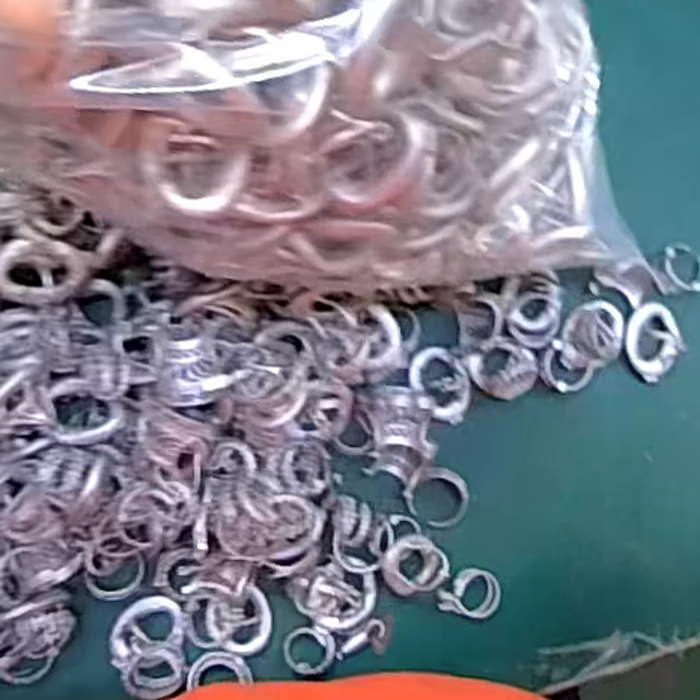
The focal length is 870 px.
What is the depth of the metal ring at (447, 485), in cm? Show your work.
Edges: (462, 477), (422, 523)
Real span ≈ 2.9 cm
Apparent span = sqrt((462 - 422)^2 + (523 - 477)^2) = 61 px
Distance = focal length * real span / apparent span = 870 * 2.9 / 61 = 41.4 cm
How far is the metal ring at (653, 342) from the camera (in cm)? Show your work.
Edges: (652, 301), (652, 383)
Real span ≈ 4.0 cm
Apparent span = 383 - 301 = 82 px
Distance = focal length * real span / apparent span = 870 * 4.0 / 82 = 42.4 cm
